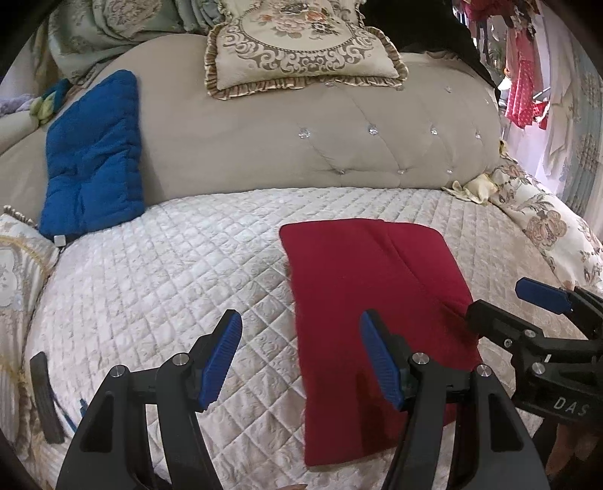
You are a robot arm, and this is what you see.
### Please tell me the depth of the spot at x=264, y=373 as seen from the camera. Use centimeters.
I'd say 20.7 cm.

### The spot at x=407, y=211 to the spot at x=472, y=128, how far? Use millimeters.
I'd say 349 mm.

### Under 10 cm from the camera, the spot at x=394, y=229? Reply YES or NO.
NO.

